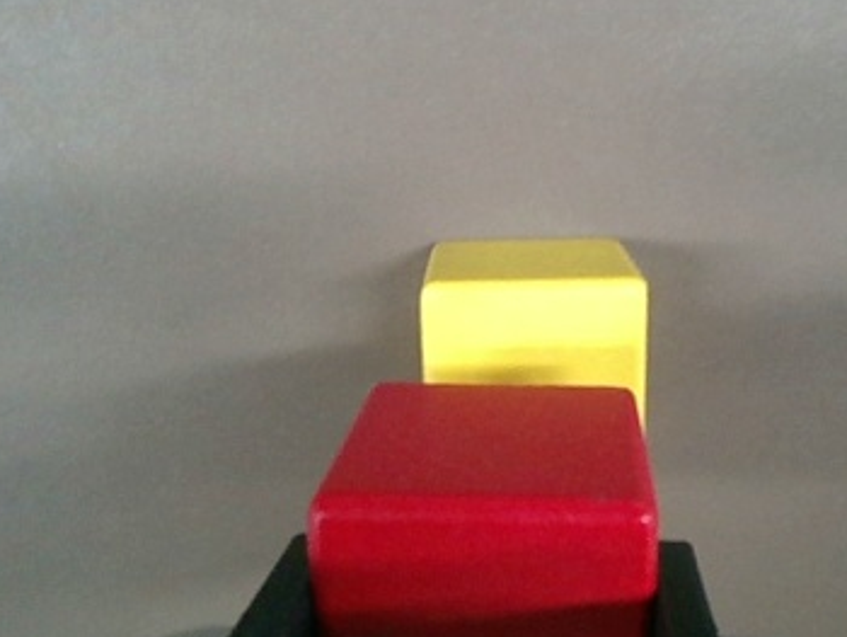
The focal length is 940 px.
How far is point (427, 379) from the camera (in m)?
0.21
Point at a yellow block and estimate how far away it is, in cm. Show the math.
Location: (511, 311)
Opposite edges: (422, 329), (647, 329)
Apparent span = 647 - 422 = 225 px
Actual span ≈ 4.9 cm
Distance = focal length × actual span / apparent span = 940 × 4.9 / 225 = 20.5 cm
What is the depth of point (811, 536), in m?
0.28
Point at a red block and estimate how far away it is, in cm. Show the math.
Location: (485, 534)
Opposite edges: (312, 584), (653, 590)
Apparent span = √((653 - 312)² + (590 - 584)²) = 341 px
Actual span ≈ 4.9 cm
Distance = focal length × actual span / apparent span = 940 × 4.9 / 341 = 13.5 cm
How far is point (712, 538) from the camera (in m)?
0.28
